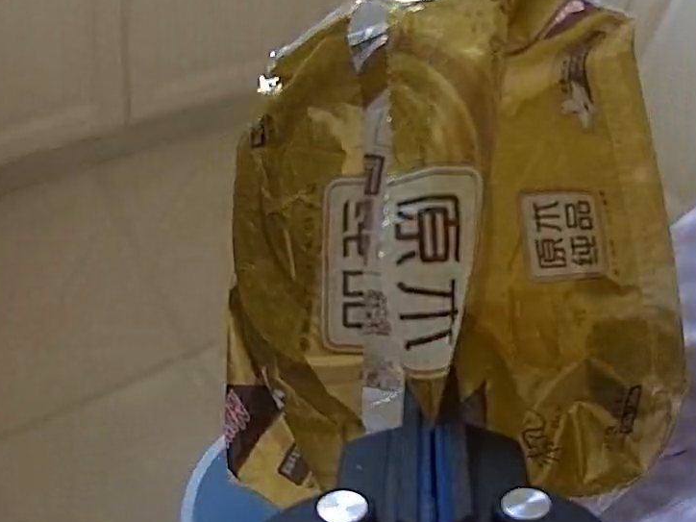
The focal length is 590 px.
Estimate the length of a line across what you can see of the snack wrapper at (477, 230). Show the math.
Physical size ≈ 10.9 cm
Edge pixels: (232, 239), (668, 224)
Size in pixels = √((668 - 232)² + (239 - 224)²) = 436 px
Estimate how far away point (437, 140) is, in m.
0.12
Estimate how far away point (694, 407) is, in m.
0.31
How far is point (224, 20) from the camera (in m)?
1.01
